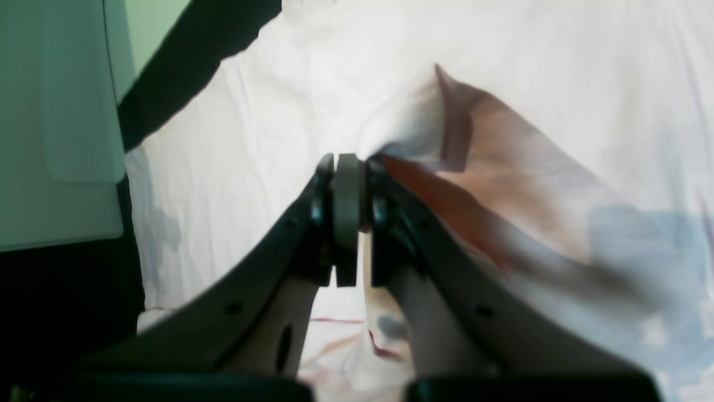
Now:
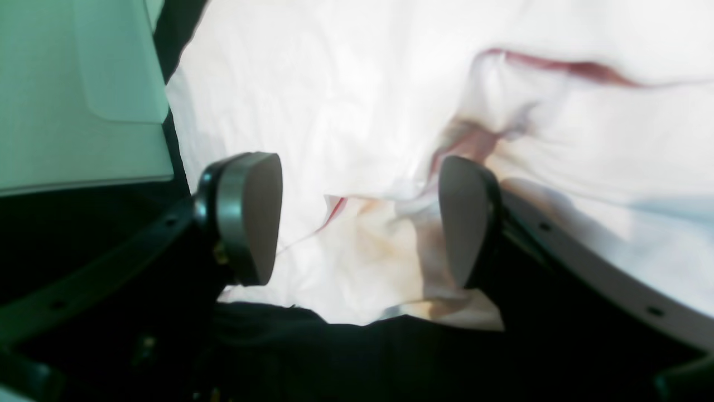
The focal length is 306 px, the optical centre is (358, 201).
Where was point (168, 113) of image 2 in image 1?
[124, 177]
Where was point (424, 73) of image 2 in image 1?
hidden
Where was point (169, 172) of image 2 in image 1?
[119, 230]
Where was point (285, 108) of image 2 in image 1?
[231, 219]
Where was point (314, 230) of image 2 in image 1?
hidden
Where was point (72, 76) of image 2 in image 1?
[33, 141]
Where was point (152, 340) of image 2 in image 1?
on the gripper
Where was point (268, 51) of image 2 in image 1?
[221, 172]
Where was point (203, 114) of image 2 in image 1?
[160, 194]
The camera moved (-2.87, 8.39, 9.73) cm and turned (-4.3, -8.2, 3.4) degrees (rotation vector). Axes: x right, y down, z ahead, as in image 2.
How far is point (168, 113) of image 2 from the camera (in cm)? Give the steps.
Same point in image 1: (124, 177)
Lens distortion: small
With the camera's turn undone = (124, 177) rotated by (4.3, 8.2, -3.4) degrees = (184, 169)
Shift in y = 169 - 113 = 56 px
Pixels from centre = 169 - 201 = -32 px
Depth = (focal length · move down - pixels from centre · move ahead) / shift = (306 · 8.39 - (-32) · 9.73) / 56 = (2567.34 - (-311.36)) / 56 = 2878.7 / 56 = 51.4 cm
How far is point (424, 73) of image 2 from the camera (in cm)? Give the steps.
Same point in image 1: hidden, so can't triangulate
Depth by eye ≈ 17.8 cm
